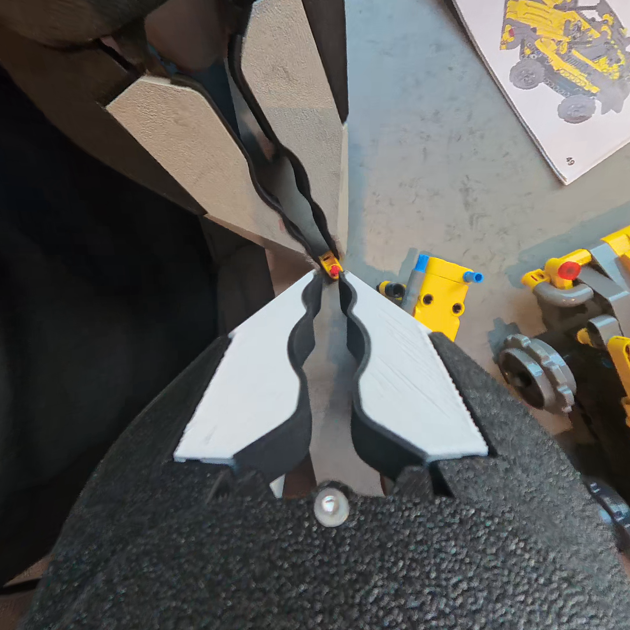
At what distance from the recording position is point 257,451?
66 millimetres

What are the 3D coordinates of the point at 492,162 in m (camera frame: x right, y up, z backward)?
(0.090, 0.077, -0.150)

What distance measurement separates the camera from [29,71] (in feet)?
0.27

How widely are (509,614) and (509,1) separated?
21.7cm

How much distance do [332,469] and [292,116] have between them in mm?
177

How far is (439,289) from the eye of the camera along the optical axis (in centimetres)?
14.6

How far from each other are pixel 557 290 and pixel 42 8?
18.8 cm

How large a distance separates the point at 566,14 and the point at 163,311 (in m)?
0.27

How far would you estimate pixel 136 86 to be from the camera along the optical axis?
0.298 ft

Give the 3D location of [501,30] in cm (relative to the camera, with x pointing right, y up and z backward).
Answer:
(8.9, 13.5, -13.8)

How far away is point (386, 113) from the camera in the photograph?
0.500 feet

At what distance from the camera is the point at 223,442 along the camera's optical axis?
6.8cm

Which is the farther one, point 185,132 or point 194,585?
point 185,132

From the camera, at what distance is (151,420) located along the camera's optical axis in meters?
0.07

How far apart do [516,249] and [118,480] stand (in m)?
0.18

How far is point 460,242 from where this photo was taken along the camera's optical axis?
15.8 cm

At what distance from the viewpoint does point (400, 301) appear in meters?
0.16

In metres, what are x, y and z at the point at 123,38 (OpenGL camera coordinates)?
(-0.049, 0.073, -0.083)

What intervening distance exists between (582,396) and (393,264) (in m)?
0.11
